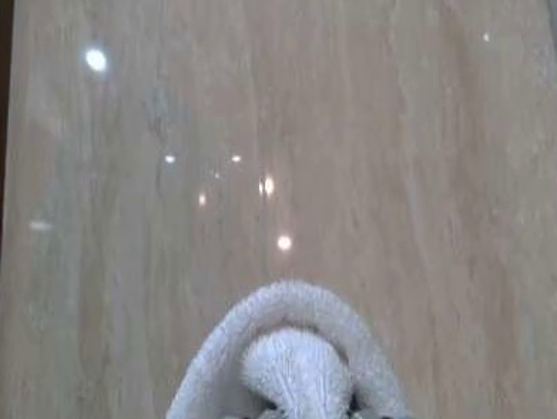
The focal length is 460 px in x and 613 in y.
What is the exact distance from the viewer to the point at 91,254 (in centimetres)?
41.0

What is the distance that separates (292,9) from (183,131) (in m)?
0.133

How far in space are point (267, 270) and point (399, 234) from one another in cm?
11.0

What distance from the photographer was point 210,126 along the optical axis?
1.393ft

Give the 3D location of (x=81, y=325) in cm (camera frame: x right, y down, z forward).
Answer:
(-16.8, 7.4, 39.4)

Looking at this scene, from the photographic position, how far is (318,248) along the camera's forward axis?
38.1cm

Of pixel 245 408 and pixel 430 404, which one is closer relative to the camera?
pixel 245 408

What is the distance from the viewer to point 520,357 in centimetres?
33.8

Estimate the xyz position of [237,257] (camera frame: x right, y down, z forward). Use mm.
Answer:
(-35, 30, 389)

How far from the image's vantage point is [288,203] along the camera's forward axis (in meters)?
0.395

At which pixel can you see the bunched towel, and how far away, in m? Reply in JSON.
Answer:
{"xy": [291, 361], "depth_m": 0.180}

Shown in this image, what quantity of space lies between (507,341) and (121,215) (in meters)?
0.327

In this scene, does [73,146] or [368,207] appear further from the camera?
[73,146]

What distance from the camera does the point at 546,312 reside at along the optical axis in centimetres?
34.4

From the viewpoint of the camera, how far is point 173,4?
1.519 feet

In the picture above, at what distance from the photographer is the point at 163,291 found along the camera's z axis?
39.1cm

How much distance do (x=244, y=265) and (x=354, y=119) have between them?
13.4 cm
